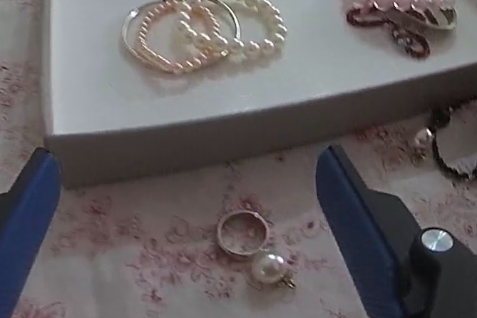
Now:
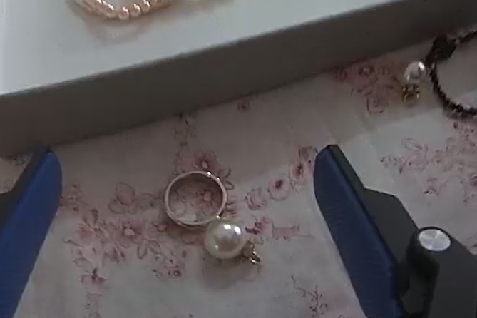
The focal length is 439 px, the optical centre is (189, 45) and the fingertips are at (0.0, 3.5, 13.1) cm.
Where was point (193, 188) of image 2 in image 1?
[238, 225]
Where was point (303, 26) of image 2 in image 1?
[332, 97]
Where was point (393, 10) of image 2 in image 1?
[408, 86]
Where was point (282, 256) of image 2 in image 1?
[313, 283]
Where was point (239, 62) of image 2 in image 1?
[278, 122]
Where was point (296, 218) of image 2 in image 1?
[324, 253]
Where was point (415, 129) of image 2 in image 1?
[421, 185]
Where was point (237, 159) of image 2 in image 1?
[276, 202]
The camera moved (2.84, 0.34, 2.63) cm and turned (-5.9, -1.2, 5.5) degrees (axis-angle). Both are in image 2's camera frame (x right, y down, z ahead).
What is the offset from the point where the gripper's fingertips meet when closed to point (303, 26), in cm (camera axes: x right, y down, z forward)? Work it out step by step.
In image 1: (332, 97)
Lens distortion: too large to triangulate
Depth by eye ≈ 15.0 cm
Right of the camera = (x − centre x) × depth / focal length = (303 − 189) × 15.0 / 439 = 3.9 cm
Down from the camera = (y − centre y) × depth / focal length = (26 − 45) × 15.0 / 439 = -0.6 cm
From the fingertips = (right, down, depth) − fingertips = (3.9, -0.6, 15.0) − (0.0, 3.5, 13.1) = (3.9, -4.1, 1.9) cm
Between the fingers? no
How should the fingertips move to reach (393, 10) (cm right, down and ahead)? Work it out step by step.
In image 1: (408, 86)
Lens distortion: too large to triangulate
Depth by eye ≈ 15.9 cm
Right of the camera ≈ 8.0 cm
Down from the camera ≈ -1.4 cm
From the fingertips = (right, down, depth) − fingertips = (8.0, -1.4, 15.9) − (0.0, 3.5, 13.1) = (8.0, -4.9, 2.8) cm
Between the fingers? no
